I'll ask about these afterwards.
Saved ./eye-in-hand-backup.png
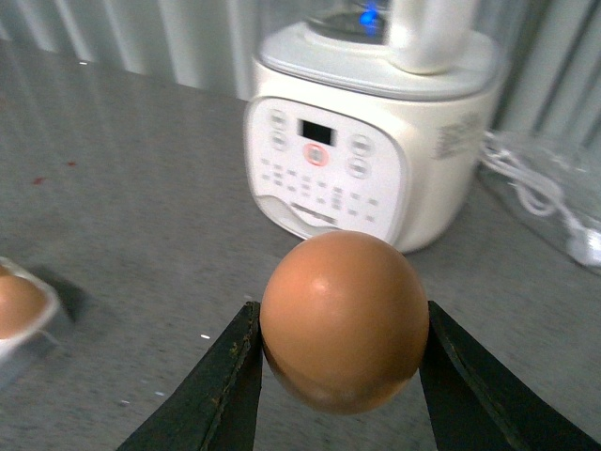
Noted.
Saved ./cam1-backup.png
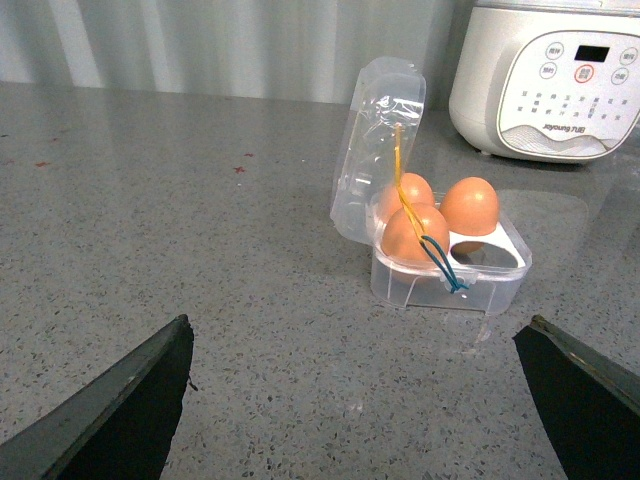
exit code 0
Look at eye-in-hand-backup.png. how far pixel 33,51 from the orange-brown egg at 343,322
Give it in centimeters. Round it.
Estimated: 111 cm.

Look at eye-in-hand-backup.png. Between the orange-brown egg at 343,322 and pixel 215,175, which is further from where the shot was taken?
Farther: pixel 215,175

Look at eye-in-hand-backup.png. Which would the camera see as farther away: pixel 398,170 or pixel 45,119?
The more distant is pixel 45,119.

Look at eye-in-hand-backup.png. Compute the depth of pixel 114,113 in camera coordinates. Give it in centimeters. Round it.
The depth is 63 cm.

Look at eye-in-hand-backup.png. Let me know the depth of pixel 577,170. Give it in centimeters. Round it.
I'd say 41 cm.

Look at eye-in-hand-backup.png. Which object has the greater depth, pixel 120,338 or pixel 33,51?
Pixel 33,51, I'd say.

